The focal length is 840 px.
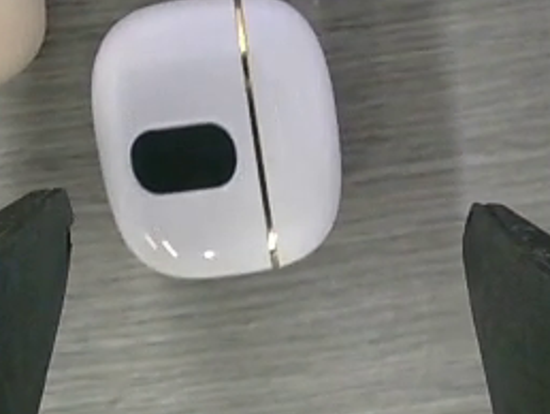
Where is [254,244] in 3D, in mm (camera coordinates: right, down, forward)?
(-4, 7, 156)

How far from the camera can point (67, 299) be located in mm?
182

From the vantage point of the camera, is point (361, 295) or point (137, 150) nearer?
point (137, 150)

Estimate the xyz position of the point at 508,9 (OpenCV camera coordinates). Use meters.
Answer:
(0.048, -0.040, 0.167)

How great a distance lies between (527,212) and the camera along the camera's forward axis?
0.596ft

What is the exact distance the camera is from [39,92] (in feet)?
0.548

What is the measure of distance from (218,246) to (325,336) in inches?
1.74

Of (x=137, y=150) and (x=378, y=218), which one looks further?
(x=378, y=218)

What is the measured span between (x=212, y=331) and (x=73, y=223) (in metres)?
0.038

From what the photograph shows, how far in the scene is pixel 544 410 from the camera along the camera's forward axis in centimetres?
10.7

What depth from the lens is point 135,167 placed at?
0.492 ft

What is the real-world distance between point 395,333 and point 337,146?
5.3cm

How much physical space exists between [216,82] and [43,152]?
0.046 m

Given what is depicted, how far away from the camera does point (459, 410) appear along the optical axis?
19.6 centimetres

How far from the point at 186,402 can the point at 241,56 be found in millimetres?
85

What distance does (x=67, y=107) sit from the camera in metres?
0.168

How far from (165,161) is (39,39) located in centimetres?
3.3

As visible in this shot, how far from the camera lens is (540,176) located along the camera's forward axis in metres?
0.179

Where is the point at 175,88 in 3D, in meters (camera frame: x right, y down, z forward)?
(-0.017, -0.021, 0.146)

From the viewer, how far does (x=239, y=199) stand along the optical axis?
15.2 cm
